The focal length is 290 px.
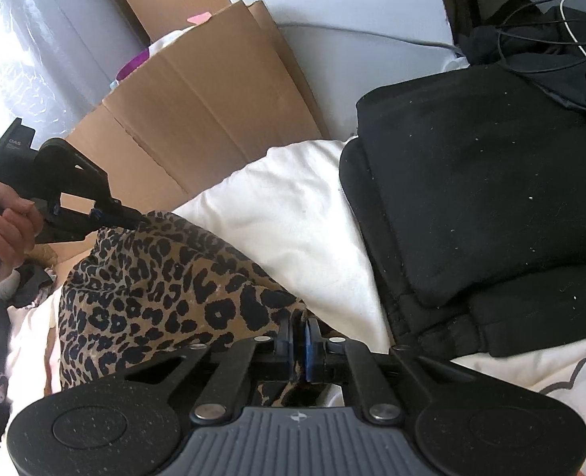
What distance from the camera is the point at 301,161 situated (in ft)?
1.025

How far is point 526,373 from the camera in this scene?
0.107m

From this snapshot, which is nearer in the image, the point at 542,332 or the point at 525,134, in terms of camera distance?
the point at 542,332

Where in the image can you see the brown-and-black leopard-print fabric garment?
(155,287)

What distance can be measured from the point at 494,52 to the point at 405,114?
0.531 feet

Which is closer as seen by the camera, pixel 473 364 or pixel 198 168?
pixel 473 364

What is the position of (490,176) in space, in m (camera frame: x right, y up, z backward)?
(0.133, 0.044, -0.165)

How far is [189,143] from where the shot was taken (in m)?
0.365

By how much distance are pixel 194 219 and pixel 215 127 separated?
11.9 cm

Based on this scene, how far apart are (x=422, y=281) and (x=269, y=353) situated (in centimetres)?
10.5

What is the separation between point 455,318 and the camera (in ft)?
0.479

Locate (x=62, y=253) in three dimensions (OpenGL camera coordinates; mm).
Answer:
(-599, -28, -593)

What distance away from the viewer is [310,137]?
354mm

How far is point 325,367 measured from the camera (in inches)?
3.44

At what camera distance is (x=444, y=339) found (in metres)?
0.144

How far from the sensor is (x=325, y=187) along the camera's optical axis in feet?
0.895

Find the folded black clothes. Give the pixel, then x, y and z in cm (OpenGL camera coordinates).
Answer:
(483, 207), at (11.9, 2.1, -15.7)

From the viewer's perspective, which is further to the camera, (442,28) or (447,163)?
(442,28)

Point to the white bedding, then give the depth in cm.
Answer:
(287, 219), 27.0 cm

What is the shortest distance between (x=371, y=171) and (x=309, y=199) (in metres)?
0.065
